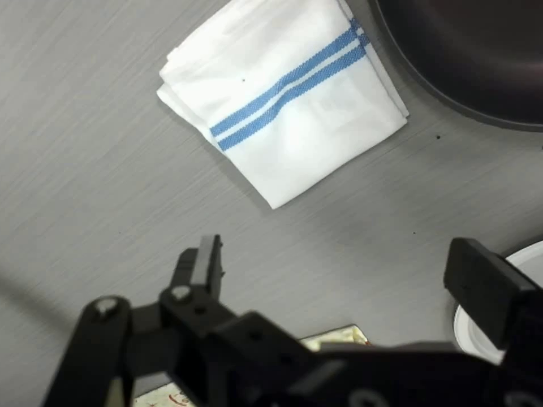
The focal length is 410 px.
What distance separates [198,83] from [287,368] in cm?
29.3

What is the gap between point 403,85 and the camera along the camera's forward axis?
0.350 metres

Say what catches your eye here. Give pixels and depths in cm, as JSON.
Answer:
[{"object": "pan", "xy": [503, 68], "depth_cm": 33.4}, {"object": "towel", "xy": [288, 95], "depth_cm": 34.3}]

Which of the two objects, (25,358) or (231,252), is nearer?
(231,252)

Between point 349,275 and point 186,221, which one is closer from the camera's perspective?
point 186,221

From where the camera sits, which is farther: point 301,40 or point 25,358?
point 25,358

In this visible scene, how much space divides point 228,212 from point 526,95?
0.273 metres

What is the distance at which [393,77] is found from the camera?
1.138ft

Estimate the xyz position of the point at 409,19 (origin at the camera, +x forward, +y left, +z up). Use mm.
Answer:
(305, -100, 133)

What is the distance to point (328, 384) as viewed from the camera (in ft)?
0.251

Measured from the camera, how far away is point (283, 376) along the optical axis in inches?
3.21

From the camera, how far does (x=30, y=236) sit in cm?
44.3

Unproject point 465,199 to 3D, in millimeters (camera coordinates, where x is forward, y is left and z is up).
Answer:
(410, -187, 4)

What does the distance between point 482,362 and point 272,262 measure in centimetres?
36.7

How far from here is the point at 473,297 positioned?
14.7 cm

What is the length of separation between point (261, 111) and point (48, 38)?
181mm

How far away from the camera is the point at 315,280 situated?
0.473m

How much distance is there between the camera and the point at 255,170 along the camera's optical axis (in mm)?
380
